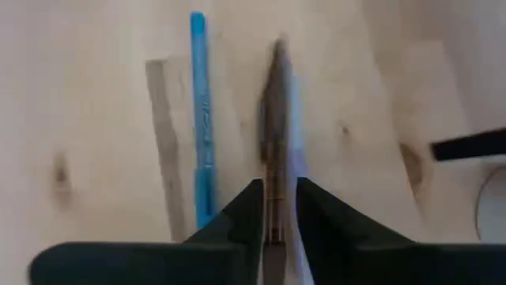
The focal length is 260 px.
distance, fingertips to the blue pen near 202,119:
2.3 in
